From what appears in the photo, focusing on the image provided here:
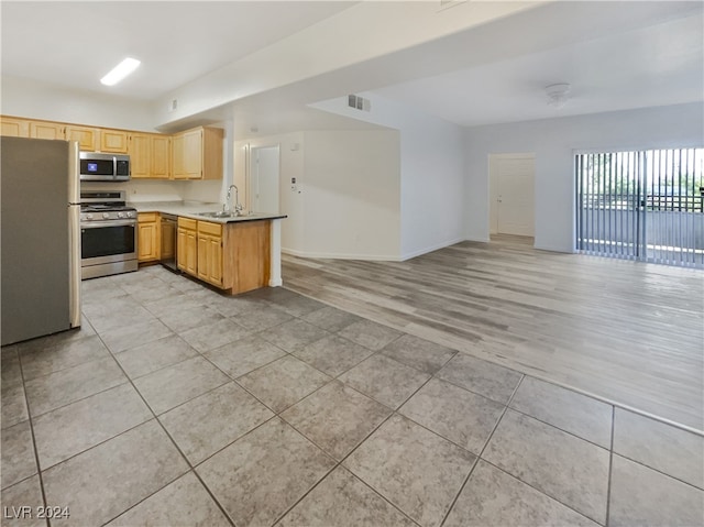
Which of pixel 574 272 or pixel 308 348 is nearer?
pixel 308 348

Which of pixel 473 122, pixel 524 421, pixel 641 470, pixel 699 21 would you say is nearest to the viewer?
pixel 641 470

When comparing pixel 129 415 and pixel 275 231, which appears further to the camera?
pixel 275 231

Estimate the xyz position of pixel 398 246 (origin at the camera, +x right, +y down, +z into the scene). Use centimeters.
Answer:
(86, -30, 645)

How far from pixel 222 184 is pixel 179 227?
0.96 metres

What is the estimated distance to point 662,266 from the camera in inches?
234

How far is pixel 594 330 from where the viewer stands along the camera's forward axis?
3.28 metres

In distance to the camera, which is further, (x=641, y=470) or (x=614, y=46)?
(x=614, y=46)

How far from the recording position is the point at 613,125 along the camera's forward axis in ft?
21.5

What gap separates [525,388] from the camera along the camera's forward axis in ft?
7.63

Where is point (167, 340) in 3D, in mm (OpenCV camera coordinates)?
(-1577, 659, 2994)

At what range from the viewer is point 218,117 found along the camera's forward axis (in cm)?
491

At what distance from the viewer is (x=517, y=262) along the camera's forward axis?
632 centimetres

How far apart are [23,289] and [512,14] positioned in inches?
162

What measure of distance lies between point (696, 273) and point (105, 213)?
8.91 m

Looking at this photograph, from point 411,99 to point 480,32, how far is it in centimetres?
378

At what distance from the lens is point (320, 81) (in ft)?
10.8

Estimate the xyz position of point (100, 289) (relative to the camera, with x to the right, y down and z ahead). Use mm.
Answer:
(-3164, 332, 4402)

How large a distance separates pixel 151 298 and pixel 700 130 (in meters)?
8.69

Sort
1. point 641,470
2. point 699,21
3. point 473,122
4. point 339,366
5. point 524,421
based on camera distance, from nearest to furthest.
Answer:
point 641,470 < point 524,421 < point 339,366 < point 699,21 < point 473,122

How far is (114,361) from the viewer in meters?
2.64

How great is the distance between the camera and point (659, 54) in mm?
3830

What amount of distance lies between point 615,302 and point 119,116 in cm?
744
